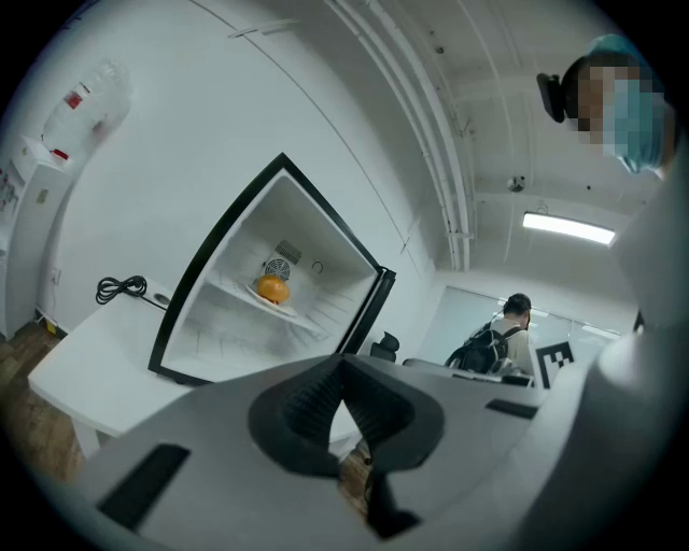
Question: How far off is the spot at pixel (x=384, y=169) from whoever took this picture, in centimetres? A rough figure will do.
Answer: ~135cm

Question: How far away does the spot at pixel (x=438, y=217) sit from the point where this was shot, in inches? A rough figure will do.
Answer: ~92in

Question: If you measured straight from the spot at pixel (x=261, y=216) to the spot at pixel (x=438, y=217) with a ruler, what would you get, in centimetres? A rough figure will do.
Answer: ~273cm

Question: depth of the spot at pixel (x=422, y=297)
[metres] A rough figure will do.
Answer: ~2.48m

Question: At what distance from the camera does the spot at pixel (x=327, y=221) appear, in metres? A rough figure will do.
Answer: ~0.34m

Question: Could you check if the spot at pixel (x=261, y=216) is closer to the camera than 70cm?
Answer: Yes

